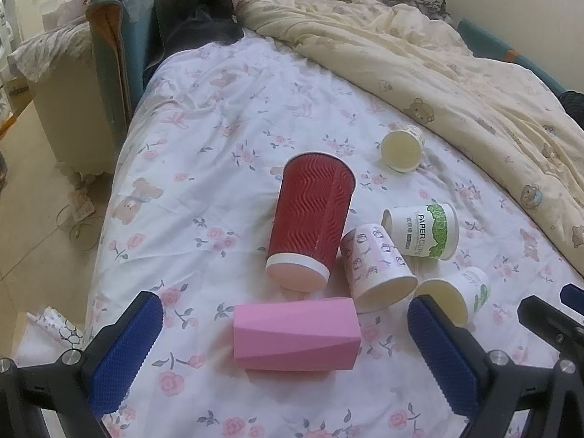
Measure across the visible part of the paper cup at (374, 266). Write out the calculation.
True size ≈ 5.6 cm
Edges: (346, 276), (402, 257)
Size in pixels = sqrt((402 - 346)^2 + (276 - 257)^2) = 59 px
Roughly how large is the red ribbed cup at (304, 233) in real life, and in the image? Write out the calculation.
True size ≈ 14.3 cm
Edges: (289, 288), (326, 154)
Size in pixels = sqrt((326 - 289)^2 + (288 - 154)^2) = 139 px
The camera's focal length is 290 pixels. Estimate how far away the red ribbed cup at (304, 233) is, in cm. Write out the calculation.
Depth = focal length * true size / size in pixels = 290 * 14.3 / 139 = 29.8 cm
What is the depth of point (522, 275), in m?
0.329
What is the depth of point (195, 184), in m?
0.327
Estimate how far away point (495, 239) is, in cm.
37.2
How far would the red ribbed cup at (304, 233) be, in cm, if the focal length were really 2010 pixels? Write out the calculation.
Depth = focal length * true size / size in pixels = 2010 * 14.3 / 139 = 206.8 cm
